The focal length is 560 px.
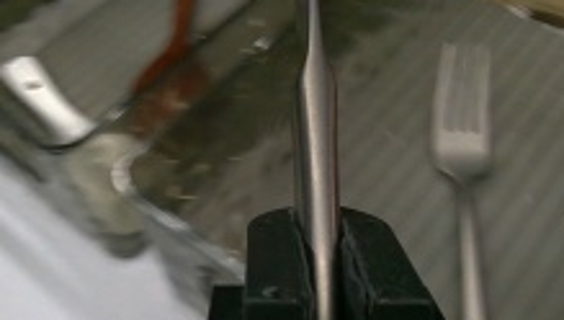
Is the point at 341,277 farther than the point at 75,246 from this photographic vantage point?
No

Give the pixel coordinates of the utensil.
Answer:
(312, 96)

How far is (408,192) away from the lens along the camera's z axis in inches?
9.93

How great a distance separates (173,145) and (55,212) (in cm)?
10.4

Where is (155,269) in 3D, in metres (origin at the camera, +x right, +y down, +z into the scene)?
(-0.054, 0.047, 0.236)

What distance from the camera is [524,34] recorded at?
1.025ft

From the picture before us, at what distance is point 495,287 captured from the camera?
22.3cm

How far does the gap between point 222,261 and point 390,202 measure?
115mm

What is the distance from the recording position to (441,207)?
24.7cm

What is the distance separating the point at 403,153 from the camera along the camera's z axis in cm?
26.6

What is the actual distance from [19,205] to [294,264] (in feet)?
0.715

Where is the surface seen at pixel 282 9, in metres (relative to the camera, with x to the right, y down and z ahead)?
(0.000, -0.061, 0.237)

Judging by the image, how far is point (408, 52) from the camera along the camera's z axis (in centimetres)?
30.8

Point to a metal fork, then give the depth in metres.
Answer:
(462, 135), 0.268 metres

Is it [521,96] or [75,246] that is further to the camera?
[521,96]

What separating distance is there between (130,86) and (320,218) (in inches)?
9.22

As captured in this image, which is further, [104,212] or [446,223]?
[446,223]

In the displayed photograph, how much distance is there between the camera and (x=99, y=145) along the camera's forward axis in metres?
0.185

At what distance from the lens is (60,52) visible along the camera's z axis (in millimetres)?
327
